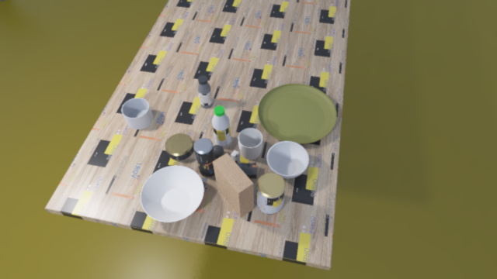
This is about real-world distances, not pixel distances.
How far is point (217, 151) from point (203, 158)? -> 4.0 inches
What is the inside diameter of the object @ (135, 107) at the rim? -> 3.3 inches
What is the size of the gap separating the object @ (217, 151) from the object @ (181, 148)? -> 2.2 inches
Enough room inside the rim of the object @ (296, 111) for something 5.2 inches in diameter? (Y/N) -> Y
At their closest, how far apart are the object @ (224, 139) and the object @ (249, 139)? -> 1.3 inches
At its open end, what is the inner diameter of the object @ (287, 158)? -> 4.5 inches
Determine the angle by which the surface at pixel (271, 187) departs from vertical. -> 90 deg
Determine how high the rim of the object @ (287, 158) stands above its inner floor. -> 2.0 inches
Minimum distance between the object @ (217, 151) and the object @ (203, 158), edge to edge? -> 0.4 inches
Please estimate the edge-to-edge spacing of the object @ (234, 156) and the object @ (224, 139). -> 2.1 inches
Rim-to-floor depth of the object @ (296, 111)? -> 0.8 inches
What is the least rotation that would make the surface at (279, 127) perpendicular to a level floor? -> 89 deg
